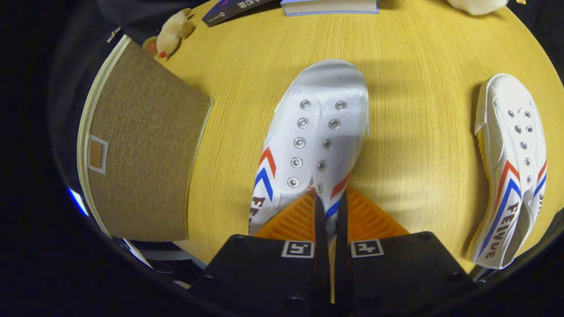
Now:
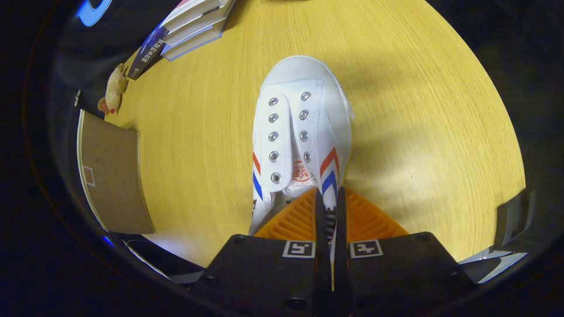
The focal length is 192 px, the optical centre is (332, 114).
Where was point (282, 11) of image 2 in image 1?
[450, 17]
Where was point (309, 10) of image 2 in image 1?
[476, 27]
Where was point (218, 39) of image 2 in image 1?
[373, 14]
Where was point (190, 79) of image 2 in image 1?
[338, 48]
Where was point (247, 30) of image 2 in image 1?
[415, 19]
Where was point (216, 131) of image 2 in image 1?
[405, 127]
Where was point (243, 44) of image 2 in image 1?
[419, 34]
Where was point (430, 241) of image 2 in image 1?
on the gripper
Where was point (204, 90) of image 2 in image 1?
[372, 68]
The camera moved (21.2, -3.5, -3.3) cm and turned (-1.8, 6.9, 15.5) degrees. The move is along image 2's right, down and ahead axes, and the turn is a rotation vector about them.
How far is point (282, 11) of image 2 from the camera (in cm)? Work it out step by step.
Same point in image 1: (450, 17)
Lens distortion: too large to triangulate
Depth: about 30.1 cm
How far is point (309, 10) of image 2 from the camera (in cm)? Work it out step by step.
Same point in image 1: (476, 27)
Lens distortion: too large to triangulate
Depth: about 28.8 cm
